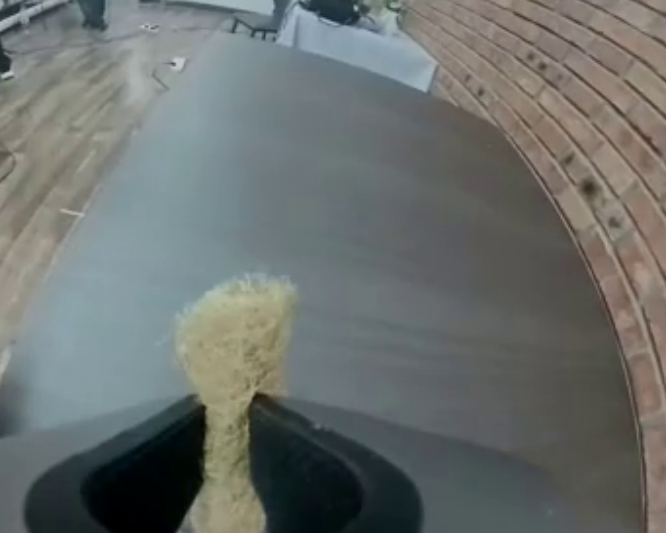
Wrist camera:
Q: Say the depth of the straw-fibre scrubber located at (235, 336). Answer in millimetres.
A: Looks like 103 millimeters.
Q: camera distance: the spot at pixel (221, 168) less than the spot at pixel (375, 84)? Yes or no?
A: yes
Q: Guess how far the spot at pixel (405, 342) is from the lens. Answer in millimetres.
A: Approximately 264 millimeters.
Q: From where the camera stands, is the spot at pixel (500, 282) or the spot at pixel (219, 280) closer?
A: Pretty sure it's the spot at pixel (219, 280).
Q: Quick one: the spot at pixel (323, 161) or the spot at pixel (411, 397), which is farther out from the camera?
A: The spot at pixel (323, 161) is the farther one.
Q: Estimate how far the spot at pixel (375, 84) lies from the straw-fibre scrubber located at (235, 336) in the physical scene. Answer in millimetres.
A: Around 672 millimeters, point to point.
